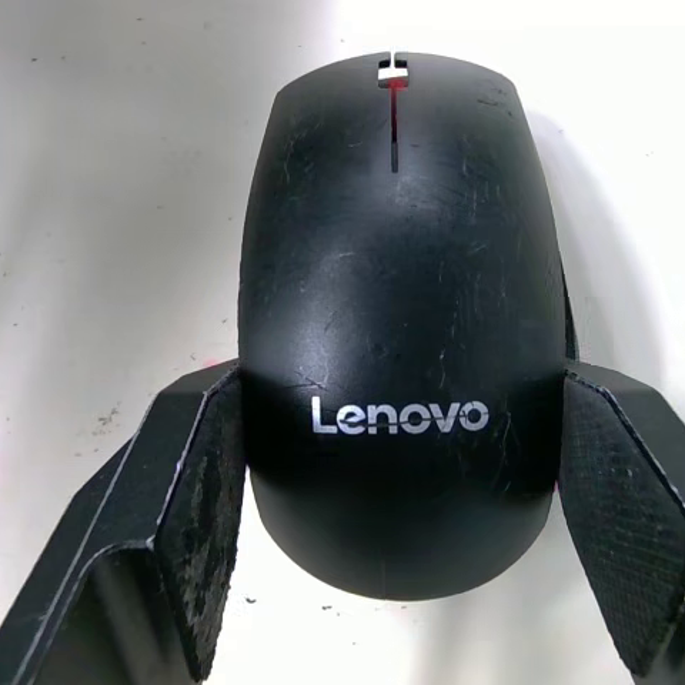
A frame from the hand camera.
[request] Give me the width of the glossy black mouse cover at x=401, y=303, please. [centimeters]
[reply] Width-wise, the glossy black mouse cover at x=401, y=303 comes in at 5.5 cm.
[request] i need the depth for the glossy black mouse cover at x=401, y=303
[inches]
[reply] The z-distance from the camera to the glossy black mouse cover at x=401, y=303 is 3.3 in.
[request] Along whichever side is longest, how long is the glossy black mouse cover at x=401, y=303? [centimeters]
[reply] In the real world, the longest dimension of the glossy black mouse cover at x=401, y=303 is about 10.2 cm.
